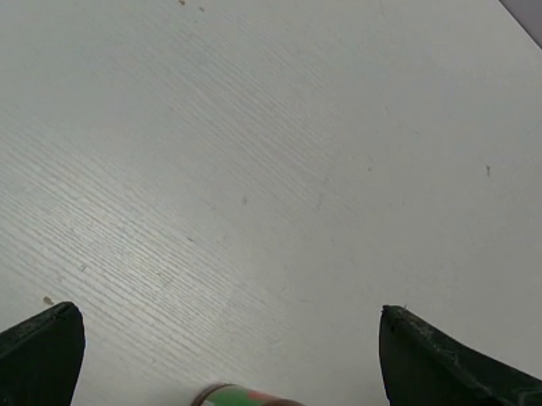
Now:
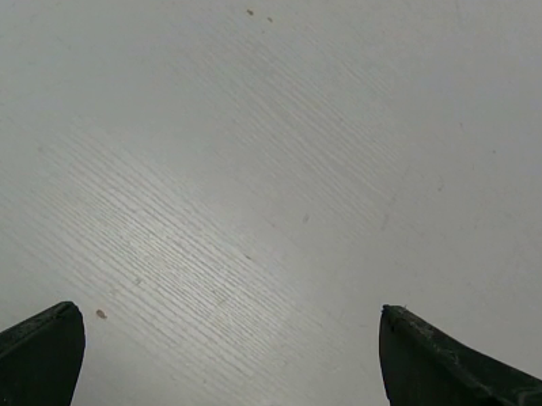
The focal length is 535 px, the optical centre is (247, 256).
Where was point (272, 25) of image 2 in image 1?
[204, 14]
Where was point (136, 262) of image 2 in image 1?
[81, 249]
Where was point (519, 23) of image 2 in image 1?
[436, 12]
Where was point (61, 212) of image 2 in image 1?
[3, 202]
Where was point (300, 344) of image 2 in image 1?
[245, 320]
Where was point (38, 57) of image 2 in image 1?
out of view
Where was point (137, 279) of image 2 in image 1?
[83, 265]
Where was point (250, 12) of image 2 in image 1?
[182, 2]
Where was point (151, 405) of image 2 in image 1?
[103, 386]
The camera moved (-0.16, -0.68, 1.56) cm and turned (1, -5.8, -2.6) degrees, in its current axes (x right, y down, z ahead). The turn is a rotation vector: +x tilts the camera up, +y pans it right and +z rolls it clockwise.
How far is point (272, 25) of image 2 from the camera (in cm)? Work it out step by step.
Match in image 1: (204, 14)
Lens distortion: small
Without the rotation = (204, 14) rotated by (-1, 5.8, 2.6) degrees = (269, 25)
Shift in x = 269 - 272 = -3 px, too small to triangulate
Depth by eye ≈ 38.0 cm
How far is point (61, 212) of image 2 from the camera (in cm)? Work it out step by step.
Match in image 1: (3, 202)
Lens distortion: small
Without the rotation = (3, 202) rotated by (-1, 5.8, 2.6) degrees = (68, 204)
Shift in y = 204 - 212 = -8 px, too small to triangulate
Depth by eye ≈ 31.9 cm
